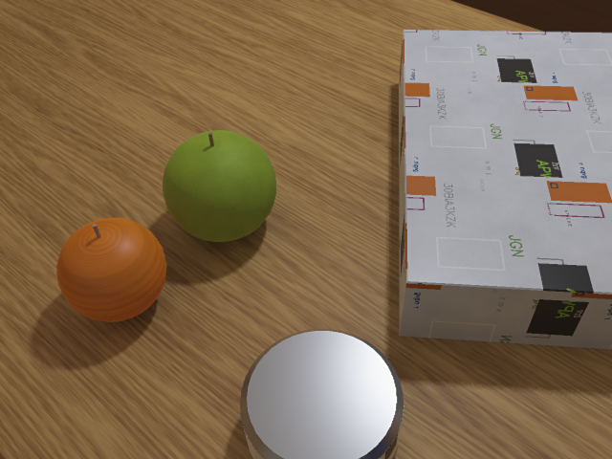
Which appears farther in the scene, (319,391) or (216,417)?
(216,417)

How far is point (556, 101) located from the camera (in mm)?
447

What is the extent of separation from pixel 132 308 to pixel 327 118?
0.25m

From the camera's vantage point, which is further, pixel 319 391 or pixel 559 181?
pixel 559 181

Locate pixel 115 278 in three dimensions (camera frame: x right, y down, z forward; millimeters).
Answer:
(-110, 28, 355)

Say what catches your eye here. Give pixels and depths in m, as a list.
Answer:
- can (321,399): 0.315 m

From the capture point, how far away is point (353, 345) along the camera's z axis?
0.34m

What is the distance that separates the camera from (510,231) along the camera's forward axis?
1.189ft

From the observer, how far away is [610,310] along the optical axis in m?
0.34

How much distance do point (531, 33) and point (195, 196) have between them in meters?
0.32

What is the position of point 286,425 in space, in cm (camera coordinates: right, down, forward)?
(-1.0, 9.7, 30.6)

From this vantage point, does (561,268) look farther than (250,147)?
No

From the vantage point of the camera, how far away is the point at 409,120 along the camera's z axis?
17.26 inches

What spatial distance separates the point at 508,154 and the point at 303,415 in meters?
0.22

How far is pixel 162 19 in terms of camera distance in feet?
2.18

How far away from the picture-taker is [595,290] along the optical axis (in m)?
0.33

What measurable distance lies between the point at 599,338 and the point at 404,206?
0.449ft

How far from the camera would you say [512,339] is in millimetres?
370
